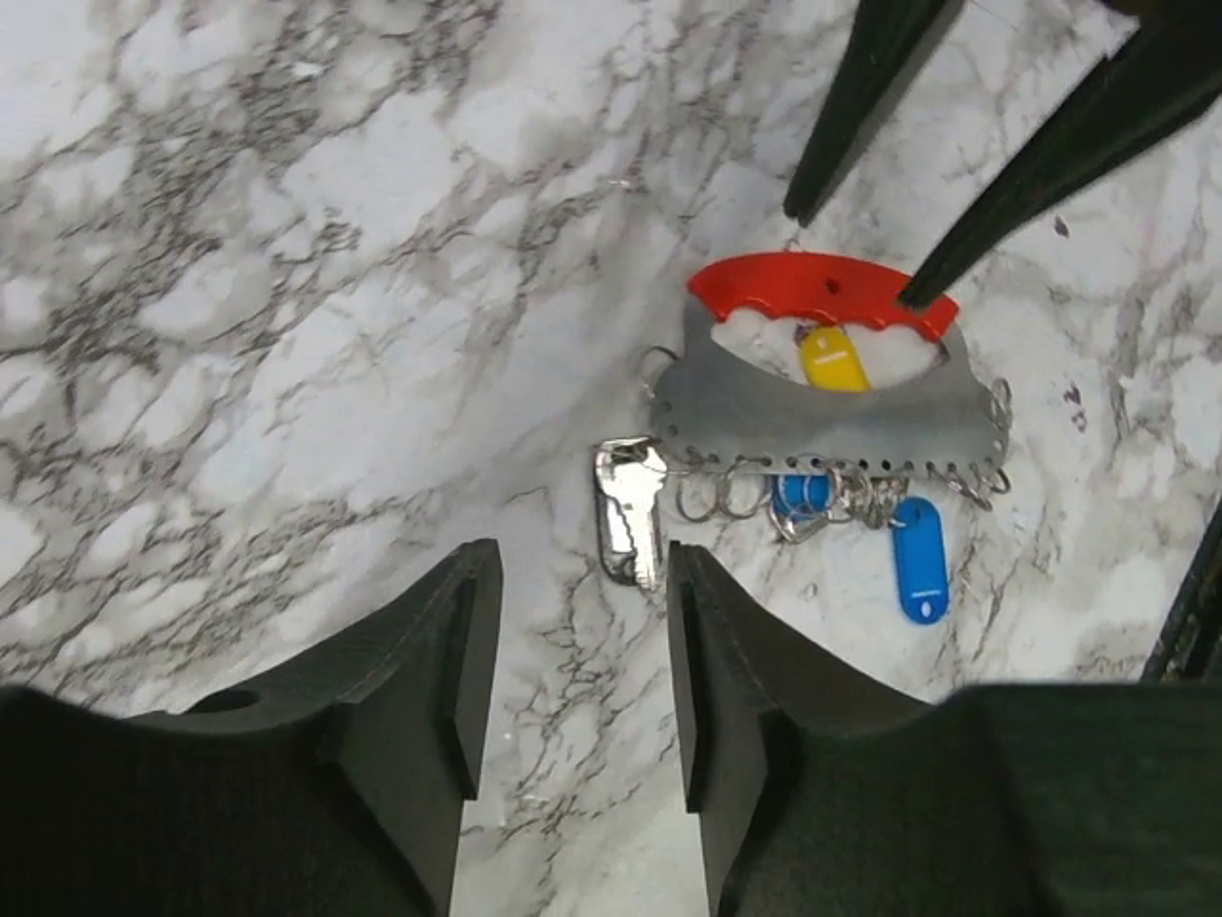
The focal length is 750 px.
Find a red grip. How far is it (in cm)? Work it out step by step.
Position in the image: (783, 285)
Edge pixels: (820, 324), (827, 255)
Span in pixels = √((827 - 820)² + (324 - 255)²) = 69 px
True span ≈ 2.8 cm
Distance from the camera = focal length · true span / span in pixels = 750 · 2.8 / 69 = 30.4 cm
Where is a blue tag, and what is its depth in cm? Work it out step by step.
Position in the image: (919, 524)
Edge pixels: (913, 497), (928, 624)
Span in pixels = √((928 - 913)² + (624 - 497)²) = 128 px
True span ≈ 4.9 cm
Distance from the camera = focal length · true span / span in pixels = 750 · 4.9 / 128 = 28.7 cm
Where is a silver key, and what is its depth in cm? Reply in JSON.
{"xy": [631, 469], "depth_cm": 26.0}
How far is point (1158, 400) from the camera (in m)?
0.344
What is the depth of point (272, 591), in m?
0.221
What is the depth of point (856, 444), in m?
0.289
